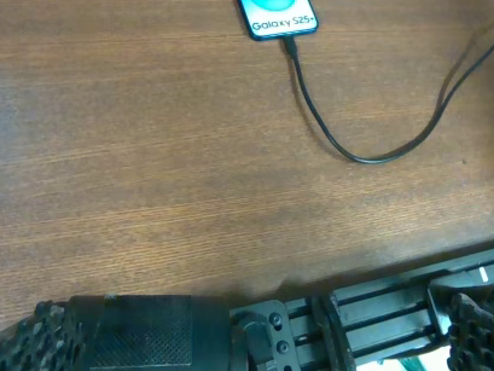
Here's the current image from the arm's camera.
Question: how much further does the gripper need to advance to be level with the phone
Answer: 370 millimetres

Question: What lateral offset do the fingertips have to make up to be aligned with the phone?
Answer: right: 8 millimetres

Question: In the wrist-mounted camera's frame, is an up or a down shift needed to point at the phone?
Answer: up

